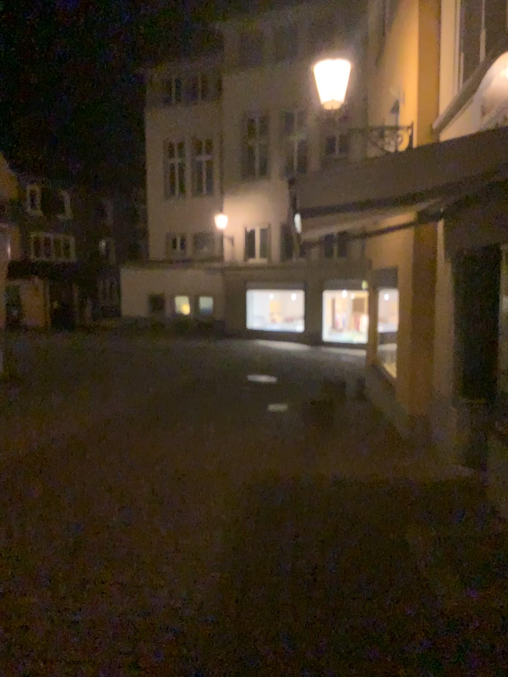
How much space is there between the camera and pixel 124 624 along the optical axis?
111 inches

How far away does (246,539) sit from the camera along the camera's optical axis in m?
3.91

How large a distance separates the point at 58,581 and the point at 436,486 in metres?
3.18

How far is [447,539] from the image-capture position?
12.7ft

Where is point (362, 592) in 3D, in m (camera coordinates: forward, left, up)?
(3.19, -0.61, -1.46)

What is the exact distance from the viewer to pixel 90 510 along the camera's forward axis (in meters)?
4.19

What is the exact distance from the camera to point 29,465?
4.92 meters

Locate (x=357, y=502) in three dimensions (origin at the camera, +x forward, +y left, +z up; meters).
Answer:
(4.65, -0.85, -1.40)

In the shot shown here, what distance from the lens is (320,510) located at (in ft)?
14.8

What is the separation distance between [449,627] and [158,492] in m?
2.54

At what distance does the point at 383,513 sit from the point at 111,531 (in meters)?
2.04

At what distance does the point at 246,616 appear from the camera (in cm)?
296

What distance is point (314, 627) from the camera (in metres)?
2.85

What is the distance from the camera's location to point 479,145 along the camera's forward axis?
296 cm

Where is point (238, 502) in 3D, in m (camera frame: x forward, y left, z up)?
(4.62, 0.12, -1.39)
